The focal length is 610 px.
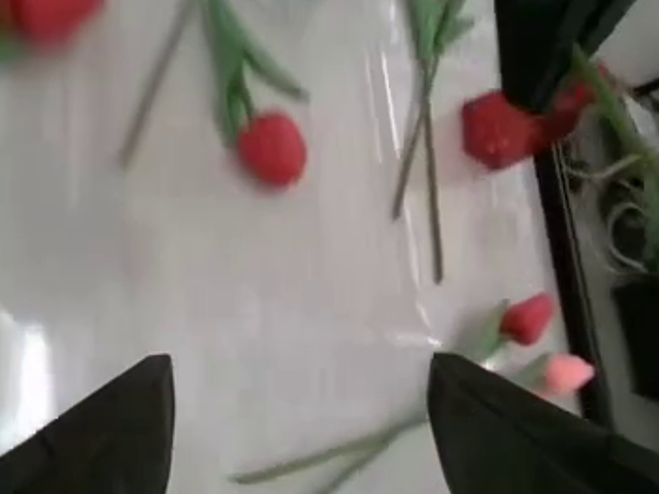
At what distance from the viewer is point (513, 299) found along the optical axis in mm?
544

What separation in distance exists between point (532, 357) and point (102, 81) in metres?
0.409

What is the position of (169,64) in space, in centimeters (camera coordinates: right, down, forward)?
(-9.3, -10.5, 34.8)

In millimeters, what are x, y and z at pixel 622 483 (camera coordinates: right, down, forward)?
(30, 25, 66)

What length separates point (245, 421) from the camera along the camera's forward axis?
0.315 metres

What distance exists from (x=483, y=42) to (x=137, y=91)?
0.426 metres

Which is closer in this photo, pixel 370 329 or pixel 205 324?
pixel 205 324

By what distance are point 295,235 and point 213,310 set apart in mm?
83

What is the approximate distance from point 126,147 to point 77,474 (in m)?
0.275

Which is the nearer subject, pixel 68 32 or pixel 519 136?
pixel 68 32

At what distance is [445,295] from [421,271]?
31mm

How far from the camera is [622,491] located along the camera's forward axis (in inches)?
2.53

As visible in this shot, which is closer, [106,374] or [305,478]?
[106,374]

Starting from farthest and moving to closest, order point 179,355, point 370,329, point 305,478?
point 370,329, point 305,478, point 179,355

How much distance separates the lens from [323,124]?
431 mm

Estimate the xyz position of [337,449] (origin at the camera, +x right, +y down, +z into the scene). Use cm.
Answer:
(0.3, 11.9, 35.4)

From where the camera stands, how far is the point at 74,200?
0.924 feet

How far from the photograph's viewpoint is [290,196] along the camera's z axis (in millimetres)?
388

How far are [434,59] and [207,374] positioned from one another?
0.374 m

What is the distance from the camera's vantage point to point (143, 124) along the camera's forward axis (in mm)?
323

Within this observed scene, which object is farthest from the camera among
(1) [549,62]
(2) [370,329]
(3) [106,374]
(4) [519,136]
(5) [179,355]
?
(4) [519,136]

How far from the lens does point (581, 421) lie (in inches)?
3.22

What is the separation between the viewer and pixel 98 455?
0.209 feet
